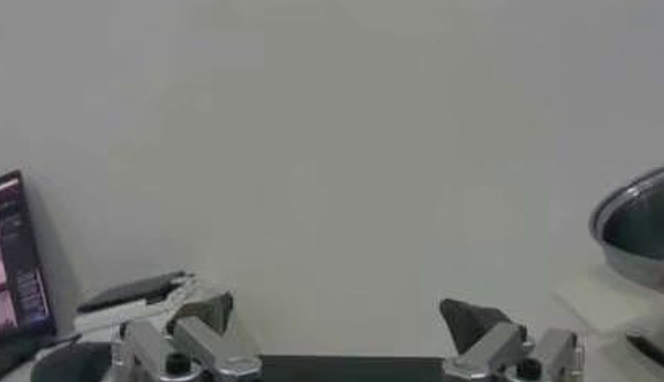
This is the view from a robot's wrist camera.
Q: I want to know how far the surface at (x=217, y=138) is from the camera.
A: 72.5 centimeters.
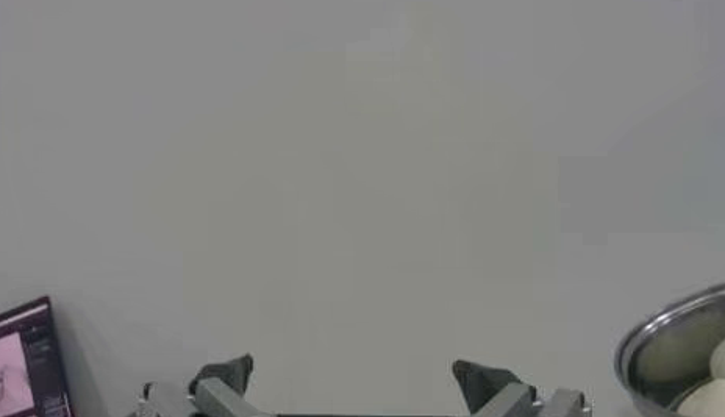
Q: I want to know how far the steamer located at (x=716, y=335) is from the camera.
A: 46.2 centimeters.
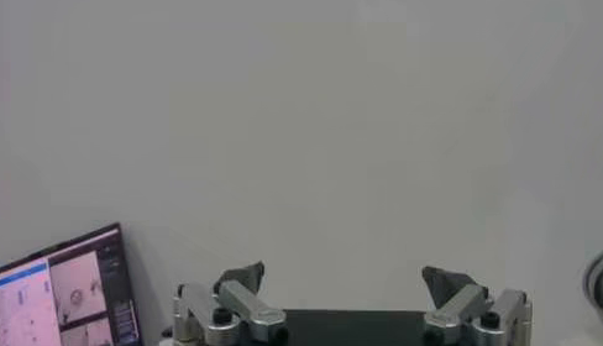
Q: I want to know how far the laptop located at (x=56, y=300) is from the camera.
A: 83.0 centimeters.
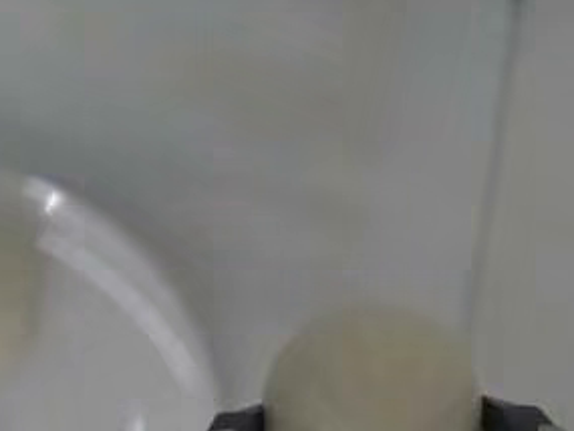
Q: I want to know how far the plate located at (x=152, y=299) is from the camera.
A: 37.9 centimeters.
